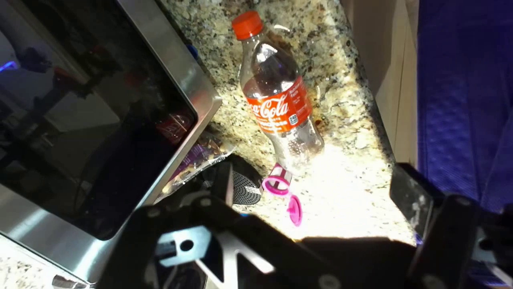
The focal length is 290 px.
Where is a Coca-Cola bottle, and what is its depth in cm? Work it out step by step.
Location: (278, 98)
Opposite edges: (248, 103), (302, 78)
Apparent size = sqrt((302 - 248)^2 + (103 - 78)^2) = 60 px
Actual size ≈ 6.8 cm
Distance = focal length * actual size / apparent size = 290 * 6.8 / 60 = 32.9 cm
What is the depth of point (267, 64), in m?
0.315
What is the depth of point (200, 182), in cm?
59.2
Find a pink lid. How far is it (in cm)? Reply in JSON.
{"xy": [295, 210], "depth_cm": 47.5}
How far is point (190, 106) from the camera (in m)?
0.367
